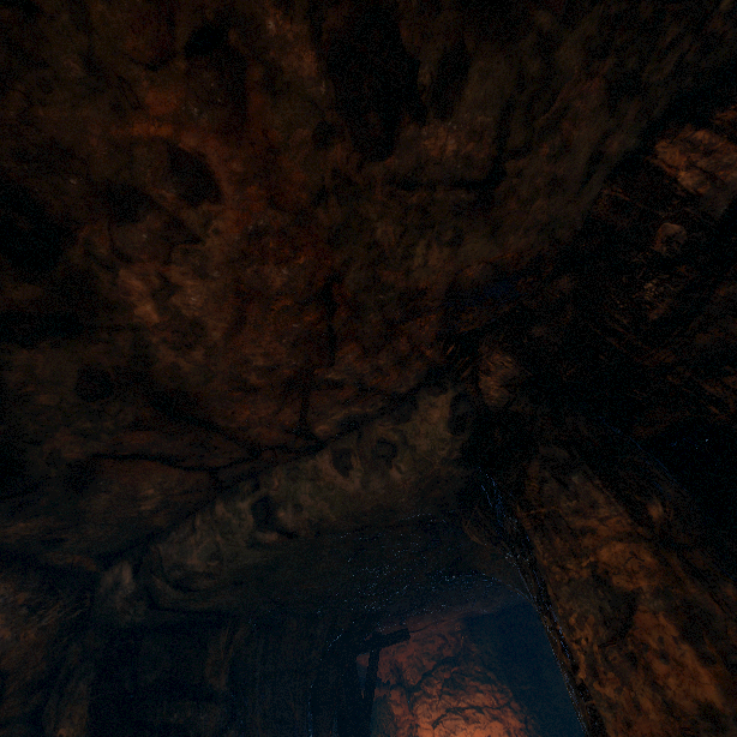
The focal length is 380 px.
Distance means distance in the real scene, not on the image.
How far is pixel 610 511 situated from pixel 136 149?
4.04m

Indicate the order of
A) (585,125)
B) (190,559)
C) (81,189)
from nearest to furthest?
(81,189) < (585,125) < (190,559)

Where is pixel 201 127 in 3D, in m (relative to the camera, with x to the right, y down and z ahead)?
(-0.98, -1.40, 2.22)

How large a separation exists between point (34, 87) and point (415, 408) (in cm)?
375

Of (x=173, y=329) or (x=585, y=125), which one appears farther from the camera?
(x=173, y=329)

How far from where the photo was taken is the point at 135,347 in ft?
10.4

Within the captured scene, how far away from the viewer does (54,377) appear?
10.2ft

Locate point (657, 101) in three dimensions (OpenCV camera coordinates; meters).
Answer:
(2.02, -1.87, 2.72)

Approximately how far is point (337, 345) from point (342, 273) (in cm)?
76

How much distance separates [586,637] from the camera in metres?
2.75

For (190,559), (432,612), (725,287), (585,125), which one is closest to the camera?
(585,125)

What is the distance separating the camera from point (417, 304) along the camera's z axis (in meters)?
3.46

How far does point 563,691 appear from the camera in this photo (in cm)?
977

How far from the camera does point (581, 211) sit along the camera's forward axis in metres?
3.16

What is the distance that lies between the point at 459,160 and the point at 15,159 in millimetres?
2638

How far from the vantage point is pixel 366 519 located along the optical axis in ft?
15.6

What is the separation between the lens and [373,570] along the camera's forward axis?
6.06 m

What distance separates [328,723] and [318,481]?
5.74 m

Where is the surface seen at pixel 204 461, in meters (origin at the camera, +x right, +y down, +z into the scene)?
(-1.89, 1.07, 4.39)

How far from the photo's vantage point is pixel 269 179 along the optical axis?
2497mm

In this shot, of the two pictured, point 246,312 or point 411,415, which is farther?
point 411,415

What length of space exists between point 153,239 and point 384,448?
3.00 meters

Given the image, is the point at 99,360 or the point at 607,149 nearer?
the point at 607,149
